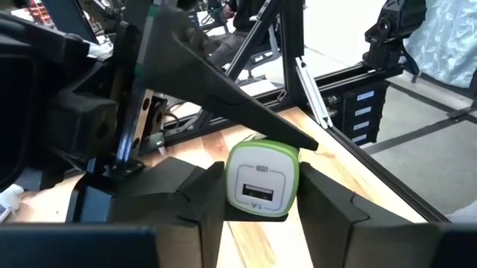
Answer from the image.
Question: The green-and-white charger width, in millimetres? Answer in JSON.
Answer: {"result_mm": 28}

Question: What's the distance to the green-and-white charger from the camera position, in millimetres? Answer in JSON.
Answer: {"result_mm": 91}

